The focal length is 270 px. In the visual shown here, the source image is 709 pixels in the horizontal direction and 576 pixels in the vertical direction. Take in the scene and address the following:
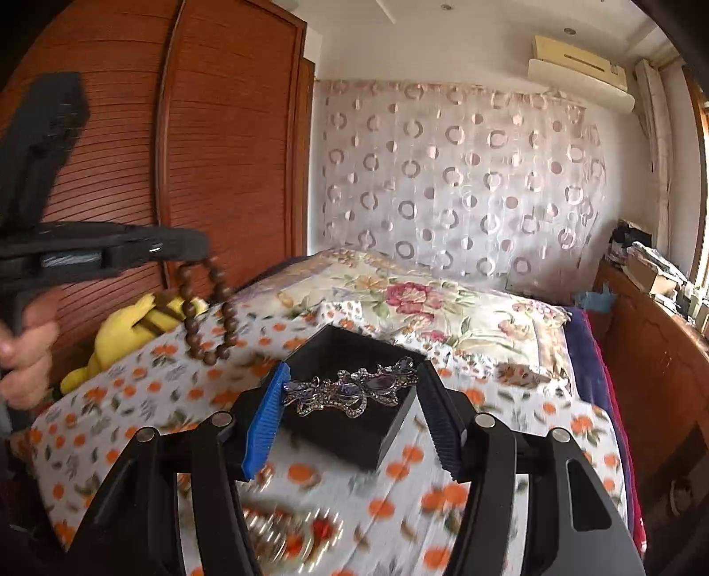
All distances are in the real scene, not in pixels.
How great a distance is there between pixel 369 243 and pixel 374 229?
5.07 inches

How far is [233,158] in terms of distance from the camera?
3.015ft

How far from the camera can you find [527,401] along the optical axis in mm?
280

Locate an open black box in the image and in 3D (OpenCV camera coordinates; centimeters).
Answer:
[346, 436], at (-0.5, 11.0, 20.0)

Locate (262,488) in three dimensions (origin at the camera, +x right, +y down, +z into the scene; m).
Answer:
(-0.079, 0.165, 0.186)

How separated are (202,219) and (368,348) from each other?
2.917 ft

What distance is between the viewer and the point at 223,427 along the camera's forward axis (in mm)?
66

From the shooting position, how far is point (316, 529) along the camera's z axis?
0.155 meters

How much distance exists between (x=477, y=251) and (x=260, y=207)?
1.545 metres

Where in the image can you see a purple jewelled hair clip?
(349, 387)

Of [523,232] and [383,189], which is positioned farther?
[383,189]

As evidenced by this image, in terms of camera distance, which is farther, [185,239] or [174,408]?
[174,408]

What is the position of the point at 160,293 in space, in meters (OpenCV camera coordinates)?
(-0.471, -0.012, 0.550)

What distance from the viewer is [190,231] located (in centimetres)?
14.3

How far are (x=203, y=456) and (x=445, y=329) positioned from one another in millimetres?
972

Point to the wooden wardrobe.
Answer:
[221, 155]

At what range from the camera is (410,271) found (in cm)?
144.2

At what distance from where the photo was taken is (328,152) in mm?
2068

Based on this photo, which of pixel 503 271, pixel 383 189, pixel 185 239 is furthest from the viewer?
pixel 383 189

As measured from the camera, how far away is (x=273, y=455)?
0.724 ft
